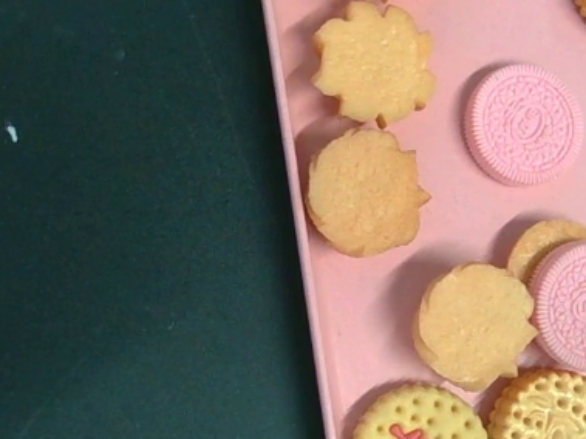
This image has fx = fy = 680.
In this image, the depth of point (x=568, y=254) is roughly 22.7 centimeters.
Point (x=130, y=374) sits 21.2 centimeters from the camera.
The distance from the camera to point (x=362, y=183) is 21.6 centimeters.
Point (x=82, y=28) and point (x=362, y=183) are 10.6 centimeters apart.
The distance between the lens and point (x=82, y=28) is 22.7 centimeters.
